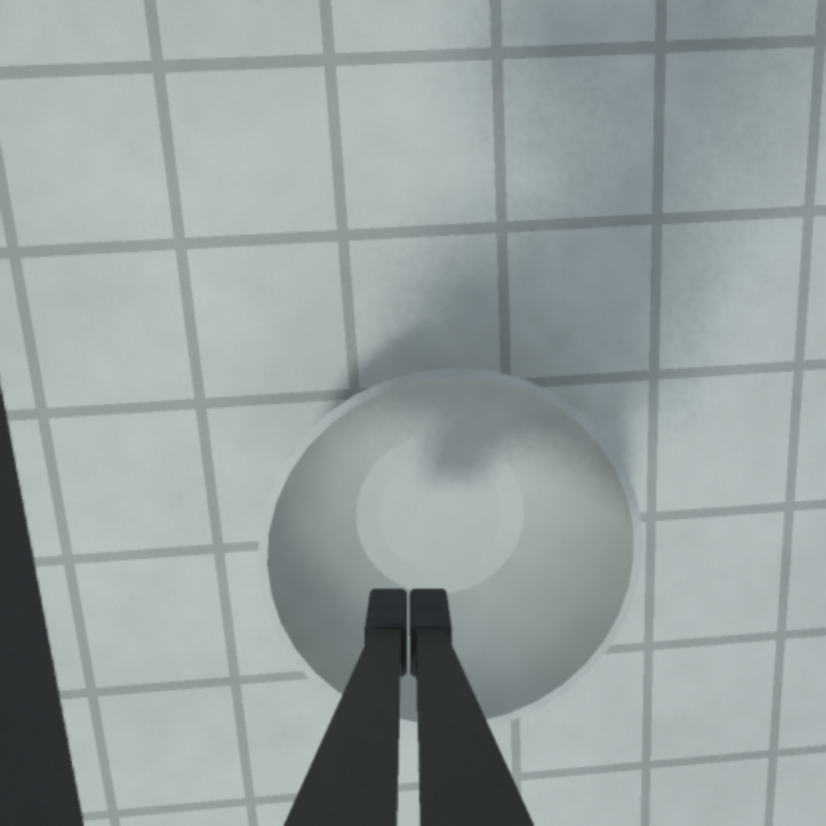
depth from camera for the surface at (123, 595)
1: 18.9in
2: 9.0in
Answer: 2
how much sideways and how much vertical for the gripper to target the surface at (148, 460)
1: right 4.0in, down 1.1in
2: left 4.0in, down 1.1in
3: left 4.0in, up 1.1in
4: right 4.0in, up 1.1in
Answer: 3
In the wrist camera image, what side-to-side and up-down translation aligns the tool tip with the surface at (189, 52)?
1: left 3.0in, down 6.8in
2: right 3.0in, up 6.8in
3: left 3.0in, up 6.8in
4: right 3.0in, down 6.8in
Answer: 3
